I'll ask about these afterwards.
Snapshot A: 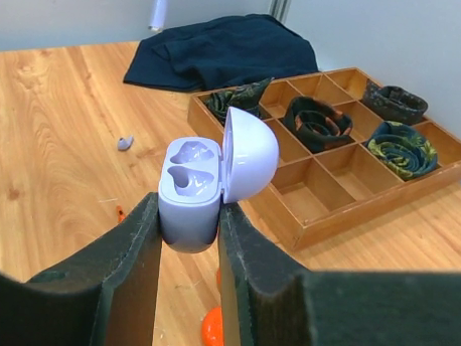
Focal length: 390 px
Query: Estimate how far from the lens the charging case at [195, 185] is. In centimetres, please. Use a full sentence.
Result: Relative to the camera, the charging case at [195, 185] sits at a depth of 13.3 centimeters.
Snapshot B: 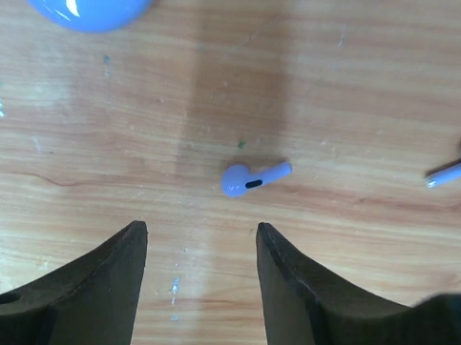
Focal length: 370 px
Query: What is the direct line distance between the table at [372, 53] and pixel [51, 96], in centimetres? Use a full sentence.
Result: As the crow flies, the table at [372, 53] to pixel [51, 96] is 13.1 centimeters.
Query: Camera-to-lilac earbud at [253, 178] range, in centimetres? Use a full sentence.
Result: The lilac earbud at [253, 178] has a depth from the camera of 17.3 centimeters.
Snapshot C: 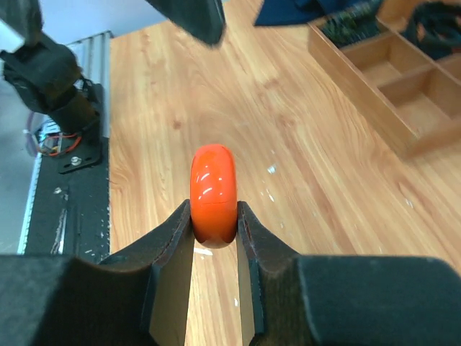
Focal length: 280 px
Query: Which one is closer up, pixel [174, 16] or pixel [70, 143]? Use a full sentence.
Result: Between pixel [174, 16] and pixel [70, 143], the lens is nearest to pixel [174, 16].
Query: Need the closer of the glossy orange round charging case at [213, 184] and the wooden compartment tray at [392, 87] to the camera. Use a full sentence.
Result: Of the two, the glossy orange round charging case at [213, 184] and the wooden compartment tray at [392, 87], the one nearest the camera is the glossy orange round charging case.
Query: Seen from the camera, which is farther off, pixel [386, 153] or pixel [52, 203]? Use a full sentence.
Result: Comparing how far pixel [386, 153] and pixel [52, 203] are from the camera, the farther is pixel [52, 203].
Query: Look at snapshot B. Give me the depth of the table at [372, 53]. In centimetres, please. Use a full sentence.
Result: Relative to the camera, the table at [372, 53] sits at a depth of 14.9 centimeters.
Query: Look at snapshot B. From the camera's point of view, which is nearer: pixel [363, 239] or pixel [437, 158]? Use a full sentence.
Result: Between pixel [363, 239] and pixel [437, 158], the one more in the foreground is pixel [437, 158].
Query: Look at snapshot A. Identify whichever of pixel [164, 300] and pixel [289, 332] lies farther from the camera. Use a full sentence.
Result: Of pixel [164, 300] and pixel [289, 332], the one sitting further away is pixel [164, 300].
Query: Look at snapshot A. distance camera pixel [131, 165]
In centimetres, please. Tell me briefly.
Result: Pixel [131, 165] is at a depth of 49.8 centimeters.
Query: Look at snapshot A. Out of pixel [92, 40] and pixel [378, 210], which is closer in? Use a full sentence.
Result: Of pixel [92, 40] and pixel [378, 210], the lower depth value goes to pixel [378, 210].
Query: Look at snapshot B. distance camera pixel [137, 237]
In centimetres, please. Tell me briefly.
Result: The range from the camera to pixel [137, 237] is 13.1 centimeters.
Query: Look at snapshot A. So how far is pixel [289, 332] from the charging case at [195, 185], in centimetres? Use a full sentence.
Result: From pixel [289, 332] to the charging case at [195, 185] it is 9.3 centimeters.
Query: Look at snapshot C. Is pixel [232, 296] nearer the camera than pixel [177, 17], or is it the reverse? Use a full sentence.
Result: Comparing how far pixel [232, 296] and pixel [177, 17] are from the camera, the nearer is pixel [177, 17].
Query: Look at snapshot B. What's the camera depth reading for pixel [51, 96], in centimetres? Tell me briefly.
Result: The camera is separated from pixel [51, 96] by 15.1 centimeters.
